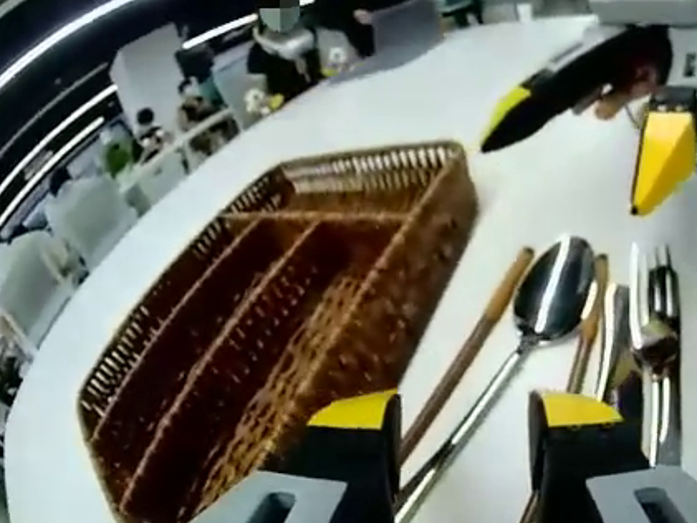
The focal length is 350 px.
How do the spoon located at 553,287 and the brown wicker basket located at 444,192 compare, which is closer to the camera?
the spoon
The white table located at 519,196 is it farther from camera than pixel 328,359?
yes
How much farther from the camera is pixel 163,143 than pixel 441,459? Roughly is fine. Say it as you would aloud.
two hundred sixty-two centimetres
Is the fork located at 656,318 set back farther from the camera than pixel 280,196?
no
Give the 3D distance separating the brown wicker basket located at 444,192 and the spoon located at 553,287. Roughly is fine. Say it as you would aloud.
ten centimetres
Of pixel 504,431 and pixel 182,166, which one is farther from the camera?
pixel 182,166
